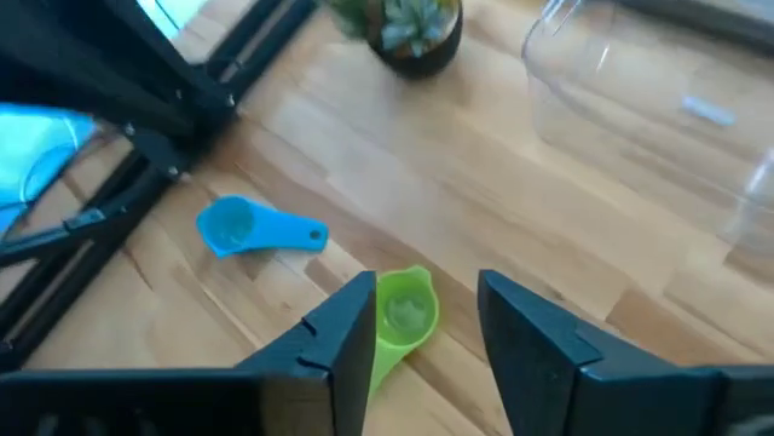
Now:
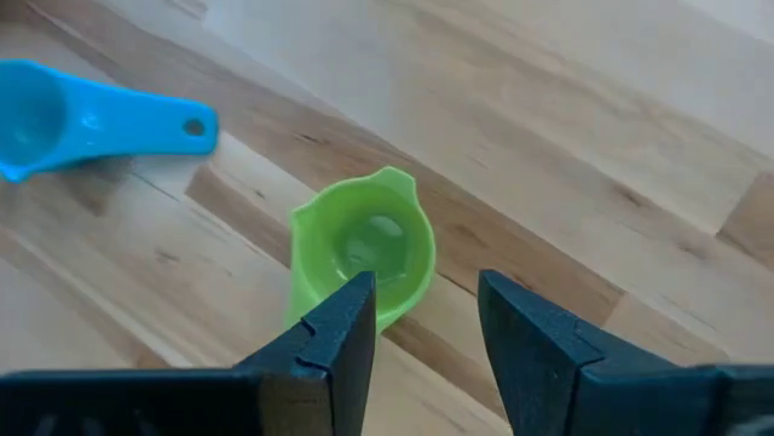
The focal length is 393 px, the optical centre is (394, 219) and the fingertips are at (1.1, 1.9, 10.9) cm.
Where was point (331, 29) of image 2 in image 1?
[395, 189]
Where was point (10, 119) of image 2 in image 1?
[224, 225]
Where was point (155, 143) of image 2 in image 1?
[294, 243]
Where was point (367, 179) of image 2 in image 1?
[404, 272]
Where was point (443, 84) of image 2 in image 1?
[453, 223]
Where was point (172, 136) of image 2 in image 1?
[303, 238]
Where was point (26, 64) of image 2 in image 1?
[236, 197]
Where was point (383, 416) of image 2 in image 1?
[397, 424]
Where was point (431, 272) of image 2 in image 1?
[435, 324]
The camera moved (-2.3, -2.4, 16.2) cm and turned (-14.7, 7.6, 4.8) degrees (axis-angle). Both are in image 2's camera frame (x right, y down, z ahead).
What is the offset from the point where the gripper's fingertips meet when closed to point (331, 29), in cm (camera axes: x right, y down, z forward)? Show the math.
In image 1: (395, 189)
Lens distortion: small
With the camera's turn undone = (395, 189) rotated by (14.7, -7.6, -4.8) degrees = (334, 85)
Shift in y = 85 − 29 = 56 px
Pixels from centre = 85 − 219 = -134 px
Depth = (focal length × move down − pixels from centre × move ahead) ÷ shift = (393 × (-2.4) − (-134) × 16.2) ÷ 56 = (-943.2 − (-2170.8)) ÷ 56 = 1227.6 ÷ 56 = 21.9 cm
Right of the camera = (x − centre x) × depth ÷ focal length = (331 − 394) × 21.9 ÷ 393 = -3.5 cm
Down from the camera = (y − centre y) × depth ÷ focal length = (29 − 219) × 21.9 ÷ 393 = -10.6 cm
From the fingertips = (right, down, depth) − fingertips = (-3.5, -10.6, 21.9) − (1.1, 1.9, 10.9) = (-4.6, -12.5, 11.0) cm
Between the fingers? no
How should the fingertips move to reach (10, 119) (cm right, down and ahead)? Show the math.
In image 1: (224, 225)
Lens distortion: small
With the camera's turn undone = (224, 225) rotated by (14.7, -7.6, -4.8) degrees = (149, 137)
Shift in x = 149 − 10 = 139 px
Pixels from centre = 149 − 394 = -245 px
Depth = (focal length × move right − pixels from centre × move ahead) ÷ shift = (393 × (-2.3) − (-245) × 16.2) ÷ 139 = (-903.9 − (-3969)) ÷ 139 = 3065.1 ÷ 139 = 22.1 cm
Right of the camera ≈ -21.9 cm
Down from the camera ≈ -5.7 cm
From the fingertips = (right, down, depth) − fingertips = (-21.9, -5.7, 22.1) − (1.1, 1.9, 10.9) = (-23.0, -7.6, 11.2) cm
Between the fingers? no
